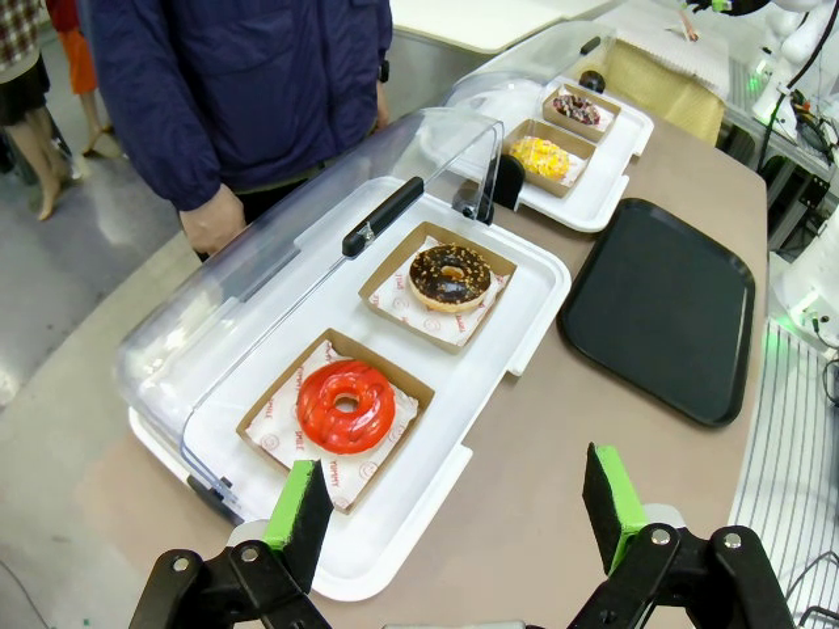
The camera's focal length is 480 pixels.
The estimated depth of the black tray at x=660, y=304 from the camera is 585 mm.
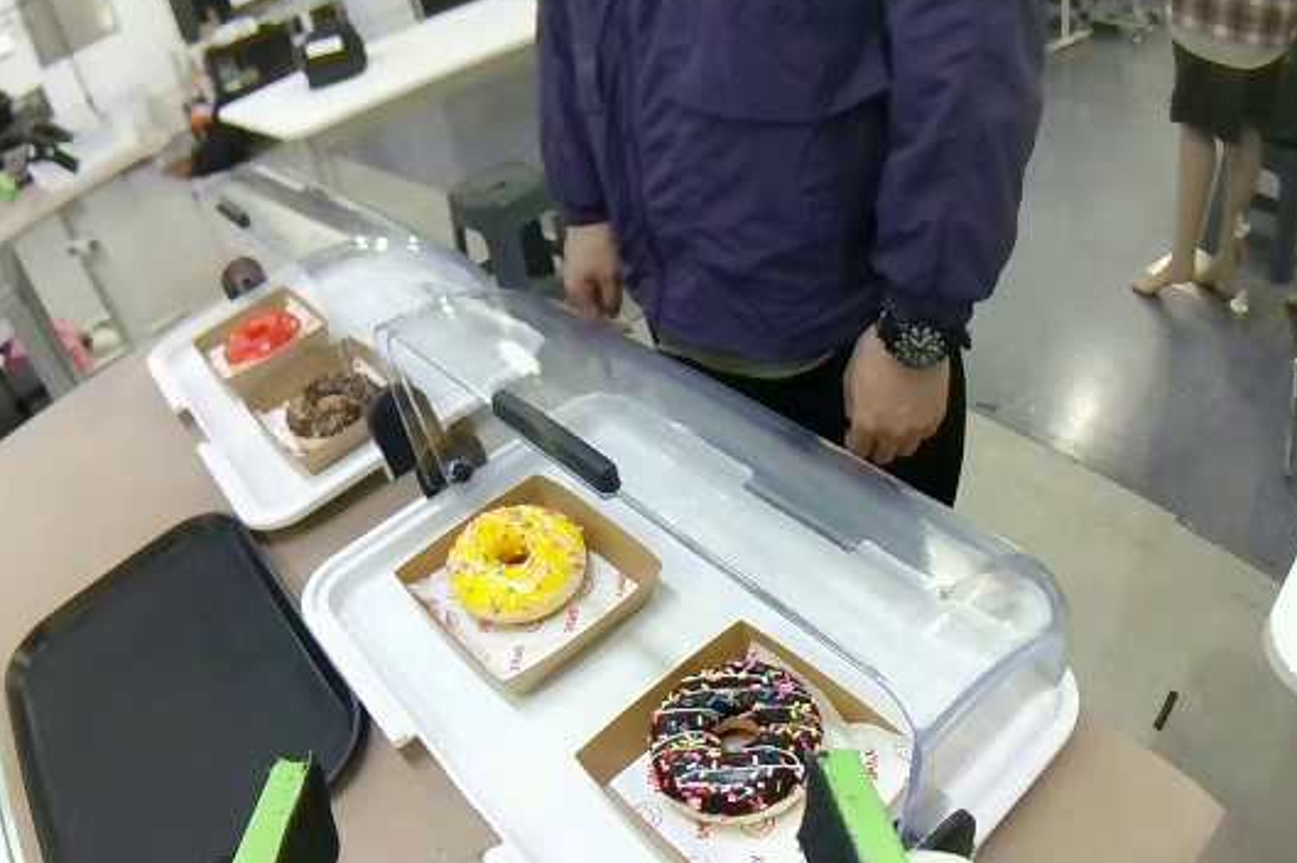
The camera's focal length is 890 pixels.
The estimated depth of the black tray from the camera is 605 mm.
